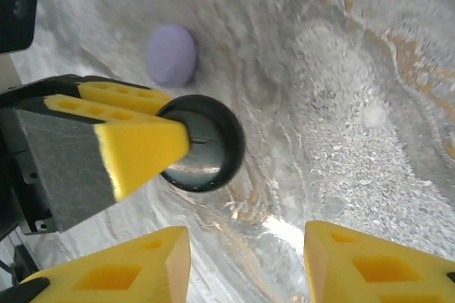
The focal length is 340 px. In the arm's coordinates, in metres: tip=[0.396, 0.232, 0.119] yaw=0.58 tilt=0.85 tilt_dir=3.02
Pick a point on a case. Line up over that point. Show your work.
Case: at (211, 149)
Where the gripper would land: (378, 187)
Error right in the image ≈ -0.053 m
Error up in the image ≈ 0.021 m
Image right, in the arm's axes = (cos(yaw), sin(yaw)) = (cos(0.58), sin(0.58)) = (0.836, 0.548)
Image up, in the arm's axes = (-sin(yaw), cos(yaw)) = (-0.548, 0.836)
Move = error right · image right + error up · image up = -0.053 · (0.836, 0.548) + 0.021 · (-0.548, 0.836) = (-0.056, -0.011) m
Goal = tip + move = (0.396, 0.232) + (-0.056, -0.011) = (0.340, 0.221) m
Length of the move = √((-0.056)² + (-0.011)²) = 0.057 m
Lined up before the move (within 0.02 m)? 0.057 ≥ 0.02, so no
